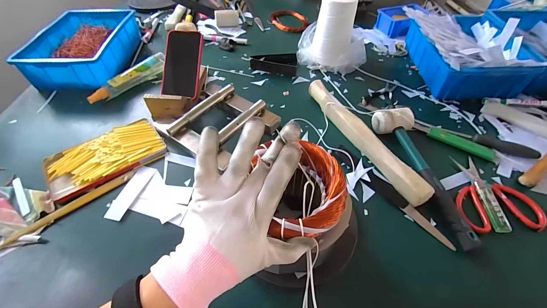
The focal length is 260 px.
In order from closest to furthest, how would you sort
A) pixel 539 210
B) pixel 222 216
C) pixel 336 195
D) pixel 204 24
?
pixel 222 216 < pixel 336 195 < pixel 539 210 < pixel 204 24

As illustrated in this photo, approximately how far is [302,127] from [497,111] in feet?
1.382

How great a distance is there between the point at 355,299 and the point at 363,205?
0.141m

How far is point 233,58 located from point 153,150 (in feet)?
1.225

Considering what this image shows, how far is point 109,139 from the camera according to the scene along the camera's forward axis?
507 mm

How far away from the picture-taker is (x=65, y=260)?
14.60 inches

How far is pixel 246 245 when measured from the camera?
9.03 inches

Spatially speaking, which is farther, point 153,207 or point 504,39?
point 504,39

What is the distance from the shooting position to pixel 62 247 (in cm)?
38.3

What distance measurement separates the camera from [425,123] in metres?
0.544

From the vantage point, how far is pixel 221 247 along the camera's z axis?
221mm

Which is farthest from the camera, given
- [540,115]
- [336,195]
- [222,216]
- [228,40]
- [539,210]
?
[228,40]

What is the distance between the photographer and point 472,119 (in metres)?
0.560

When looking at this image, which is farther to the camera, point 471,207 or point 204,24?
point 204,24

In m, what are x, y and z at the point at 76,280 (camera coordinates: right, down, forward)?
(-0.275, 0.177, 0.358)

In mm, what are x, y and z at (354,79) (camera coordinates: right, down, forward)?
(207, -192, 666)

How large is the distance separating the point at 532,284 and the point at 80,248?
66.1 centimetres

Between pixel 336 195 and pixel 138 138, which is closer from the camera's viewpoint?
pixel 336 195

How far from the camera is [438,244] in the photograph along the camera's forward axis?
40.1cm

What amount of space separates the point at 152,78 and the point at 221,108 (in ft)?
0.737

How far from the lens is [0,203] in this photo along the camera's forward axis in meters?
0.411

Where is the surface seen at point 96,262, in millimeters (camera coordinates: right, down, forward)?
(-260, 160, 376)

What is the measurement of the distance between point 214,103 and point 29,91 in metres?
0.464
